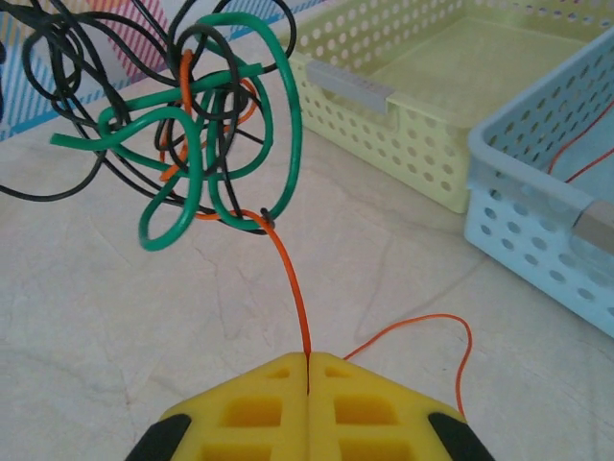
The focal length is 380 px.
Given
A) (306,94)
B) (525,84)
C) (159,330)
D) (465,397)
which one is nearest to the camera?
(465,397)

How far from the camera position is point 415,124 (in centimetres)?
23.2

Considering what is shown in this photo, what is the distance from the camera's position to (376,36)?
1.269ft

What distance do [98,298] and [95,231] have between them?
7.5 centimetres

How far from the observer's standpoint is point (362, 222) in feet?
0.914

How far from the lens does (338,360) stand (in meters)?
0.085

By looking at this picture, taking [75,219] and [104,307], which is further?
[75,219]

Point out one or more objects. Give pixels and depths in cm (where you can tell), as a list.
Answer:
- table [115, 317]: 26.3 cm
- orange cable [297, 298]

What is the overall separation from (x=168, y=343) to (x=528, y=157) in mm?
264

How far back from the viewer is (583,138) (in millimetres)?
284

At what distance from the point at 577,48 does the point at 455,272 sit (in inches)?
11.78

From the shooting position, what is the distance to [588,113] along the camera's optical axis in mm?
271

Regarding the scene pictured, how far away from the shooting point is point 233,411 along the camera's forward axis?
0.072 metres

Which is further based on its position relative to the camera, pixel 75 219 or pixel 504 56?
pixel 504 56

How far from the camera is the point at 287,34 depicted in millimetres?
321

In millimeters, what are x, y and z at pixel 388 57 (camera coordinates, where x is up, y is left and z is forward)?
(190, -93, 408)

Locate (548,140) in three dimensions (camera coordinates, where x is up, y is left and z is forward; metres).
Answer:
(0.061, -0.165, 0.251)
